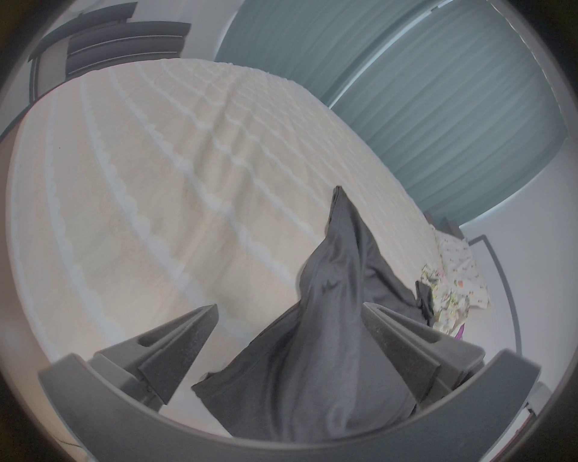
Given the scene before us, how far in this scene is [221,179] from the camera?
0.591 ft

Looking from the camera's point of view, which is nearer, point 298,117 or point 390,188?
point 298,117

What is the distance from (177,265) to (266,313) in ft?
0.31

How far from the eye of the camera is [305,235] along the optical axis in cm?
21.5

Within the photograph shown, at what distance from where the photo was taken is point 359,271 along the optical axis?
0.23 meters

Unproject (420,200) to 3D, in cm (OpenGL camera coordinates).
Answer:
(133.8, 30.7, -127.4)

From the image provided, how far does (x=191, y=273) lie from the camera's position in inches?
4.76

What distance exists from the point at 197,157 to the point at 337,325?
27.4 cm

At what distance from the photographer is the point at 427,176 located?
1.10 metres

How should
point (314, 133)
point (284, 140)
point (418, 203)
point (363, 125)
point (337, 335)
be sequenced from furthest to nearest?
1. point (418, 203)
2. point (363, 125)
3. point (314, 133)
4. point (284, 140)
5. point (337, 335)

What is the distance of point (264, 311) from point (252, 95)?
52.8cm

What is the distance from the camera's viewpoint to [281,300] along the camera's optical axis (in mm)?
155

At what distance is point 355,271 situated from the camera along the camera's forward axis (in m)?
0.22

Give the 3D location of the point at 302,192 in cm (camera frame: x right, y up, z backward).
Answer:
(2.5, 6.4, -25.8)

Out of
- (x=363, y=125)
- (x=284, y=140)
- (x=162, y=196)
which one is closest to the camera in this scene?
(x=162, y=196)

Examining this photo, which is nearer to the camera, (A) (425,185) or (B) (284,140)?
(B) (284,140)

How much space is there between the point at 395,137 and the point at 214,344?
1654mm

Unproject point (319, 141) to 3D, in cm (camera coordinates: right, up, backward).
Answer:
(9.4, 26.8, -42.4)

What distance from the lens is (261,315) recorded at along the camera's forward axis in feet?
0.45

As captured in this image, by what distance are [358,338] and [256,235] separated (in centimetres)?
19.1

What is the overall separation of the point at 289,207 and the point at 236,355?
0.614 ft

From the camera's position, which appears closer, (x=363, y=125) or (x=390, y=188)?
(x=390, y=188)

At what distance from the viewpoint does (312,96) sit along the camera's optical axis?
2.843ft
